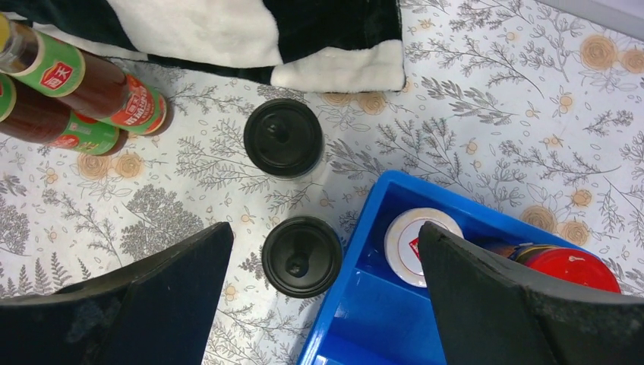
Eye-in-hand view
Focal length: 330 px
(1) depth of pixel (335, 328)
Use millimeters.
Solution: 347 millimeters
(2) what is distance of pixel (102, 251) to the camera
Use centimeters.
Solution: 36.3 centimeters
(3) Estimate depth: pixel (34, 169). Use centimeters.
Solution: 37.1 centimeters
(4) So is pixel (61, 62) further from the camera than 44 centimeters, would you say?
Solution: no
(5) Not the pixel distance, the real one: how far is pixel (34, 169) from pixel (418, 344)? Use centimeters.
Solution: 46.9 centimeters
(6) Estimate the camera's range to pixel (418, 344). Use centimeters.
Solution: 34.4 centimeters
